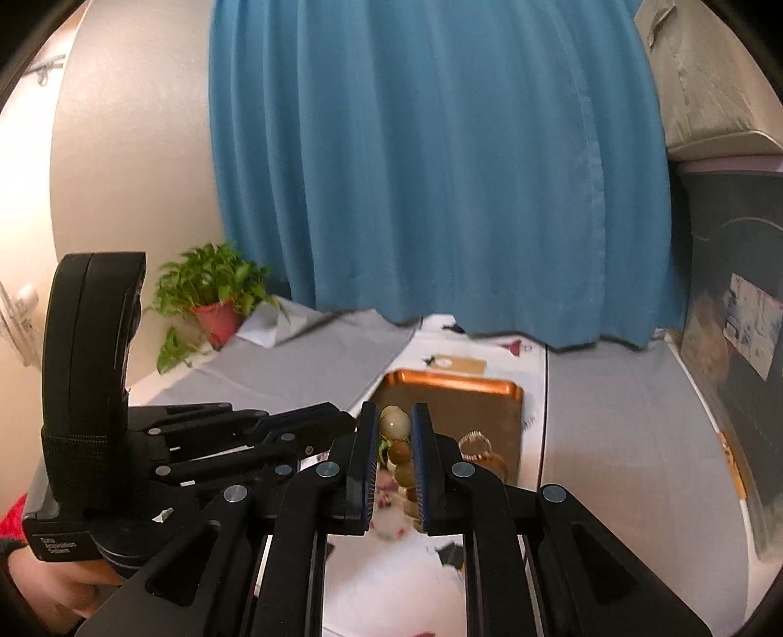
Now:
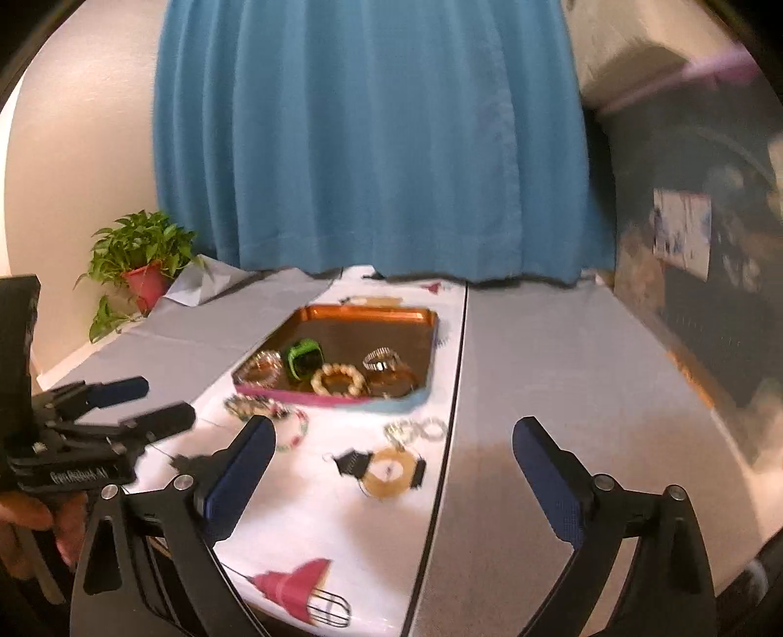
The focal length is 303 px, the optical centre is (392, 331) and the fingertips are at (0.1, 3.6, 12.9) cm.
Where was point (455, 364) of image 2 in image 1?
[539, 453]
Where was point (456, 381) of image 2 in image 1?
[540, 472]
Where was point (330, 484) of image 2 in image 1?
[433, 571]
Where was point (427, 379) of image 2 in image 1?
[517, 472]
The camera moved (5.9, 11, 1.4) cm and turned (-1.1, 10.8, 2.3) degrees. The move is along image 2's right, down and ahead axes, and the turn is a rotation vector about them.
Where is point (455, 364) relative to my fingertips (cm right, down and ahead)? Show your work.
Match in image 1: (539, 453)
Lens distortion: too large to triangulate
Estimated depth ≈ 37.8 cm
Right of the camera ≈ 8.0 cm
Down from the camera ≈ 4.2 cm
From the fingertips = (right, down, depth) − fingertips = (8.0, 4.2, 37.8) − (0.1, 3.6, 12.9) = (7.9, 0.6, 24.9) cm
Would the fingertips close on that exact spot? no
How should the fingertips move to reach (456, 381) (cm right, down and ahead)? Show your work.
Match in image 1: (540, 472)
Lens distortion: too large to triangulate
Estimated depth ≈ 35.1 cm
Right of the camera ≈ 7.6 cm
Down from the camera ≈ 5.9 cm
From the fingertips = (right, down, depth) − fingertips = (7.6, 5.9, 35.1) − (0.1, 3.6, 12.9) = (7.5, 2.3, 22.2) cm
Would the fingertips close on that exact spot? no
